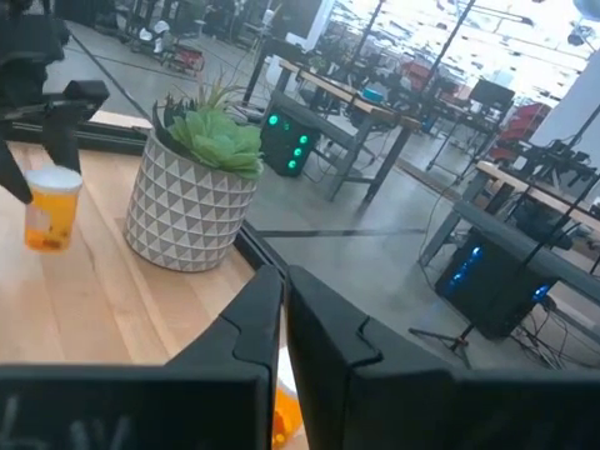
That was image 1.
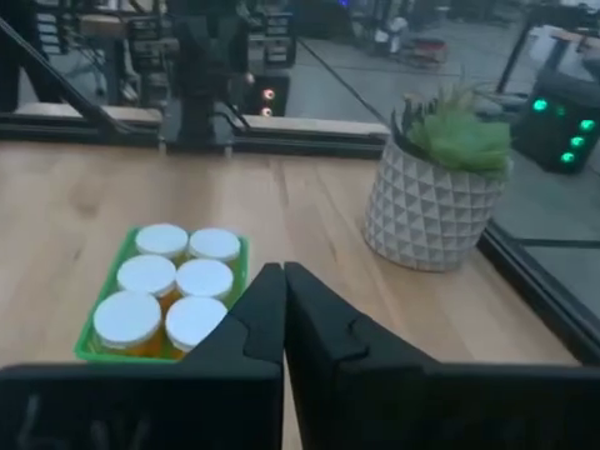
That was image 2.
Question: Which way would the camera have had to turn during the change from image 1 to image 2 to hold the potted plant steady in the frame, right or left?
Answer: right

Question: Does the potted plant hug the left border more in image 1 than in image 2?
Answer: yes

